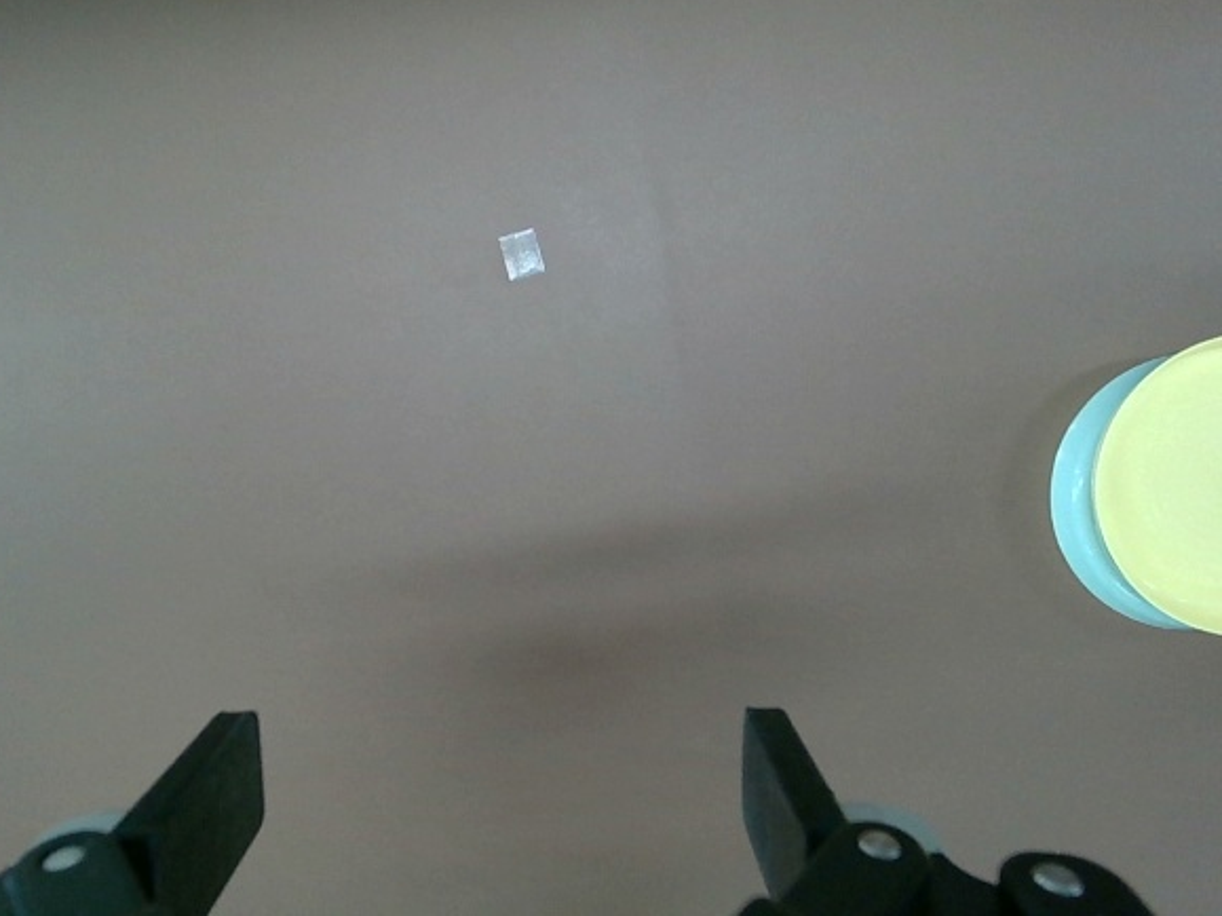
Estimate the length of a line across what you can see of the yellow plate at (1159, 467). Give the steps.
Real size: about 14.7 cm
Edges: (1157, 368), (1157, 606)
Size in pixels = 606 - 368 = 238 px
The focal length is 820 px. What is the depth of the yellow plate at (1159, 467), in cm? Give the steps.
Distance = focal length * real size / size in pixels = 820 * 14.7 / 238 = 50.6 cm
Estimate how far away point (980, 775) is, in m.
0.54
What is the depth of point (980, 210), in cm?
51.9
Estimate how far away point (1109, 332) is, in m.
0.52
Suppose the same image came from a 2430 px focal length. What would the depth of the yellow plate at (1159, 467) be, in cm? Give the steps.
Distance = focal length * real size / size in pixels = 2430 * 14.7 / 238 = 150.1 cm
